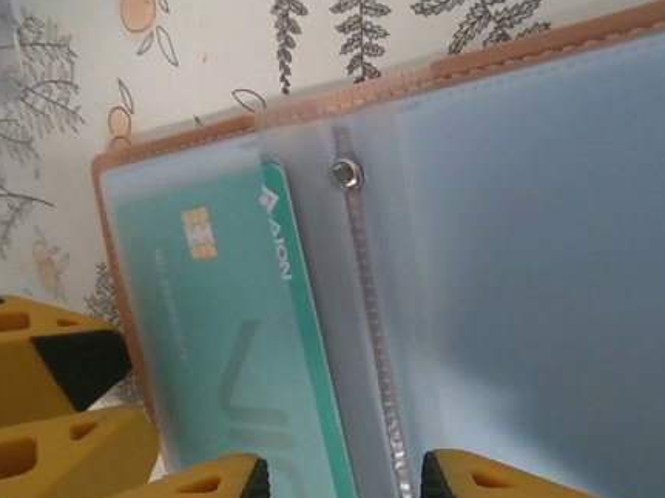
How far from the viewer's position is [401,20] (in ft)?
0.36

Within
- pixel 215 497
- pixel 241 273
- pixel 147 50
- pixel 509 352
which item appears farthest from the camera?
pixel 147 50

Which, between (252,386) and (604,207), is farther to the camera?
(252,386)

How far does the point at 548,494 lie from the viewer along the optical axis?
0.07 m

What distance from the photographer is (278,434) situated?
0.427ft

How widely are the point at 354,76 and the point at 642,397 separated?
0.07m

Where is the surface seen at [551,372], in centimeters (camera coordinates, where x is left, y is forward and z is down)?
(-3.6, 9.9, 2.0)

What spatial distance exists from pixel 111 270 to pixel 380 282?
0.299ft

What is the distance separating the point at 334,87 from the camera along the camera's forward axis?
120 millimetres

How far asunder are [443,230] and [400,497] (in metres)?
0.06

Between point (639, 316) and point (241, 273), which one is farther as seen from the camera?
point (241, 273)

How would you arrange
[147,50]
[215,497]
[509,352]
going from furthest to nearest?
[147,50] → [509,352] → [215,497]

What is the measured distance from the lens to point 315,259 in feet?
0.40

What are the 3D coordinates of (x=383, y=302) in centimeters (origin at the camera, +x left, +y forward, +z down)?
(-1.0, 11.6, 1.0)

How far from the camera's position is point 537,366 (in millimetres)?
100

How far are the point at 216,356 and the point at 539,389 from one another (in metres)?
0.07

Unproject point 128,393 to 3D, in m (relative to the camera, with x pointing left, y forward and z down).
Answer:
(0.061, 0.183, 0.044)

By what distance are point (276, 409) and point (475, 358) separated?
0.149 feet

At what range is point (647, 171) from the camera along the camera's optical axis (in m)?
0.09

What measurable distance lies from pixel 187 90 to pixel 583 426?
0.11 m

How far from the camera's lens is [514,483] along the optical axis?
0.08m

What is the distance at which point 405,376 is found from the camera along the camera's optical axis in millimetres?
117
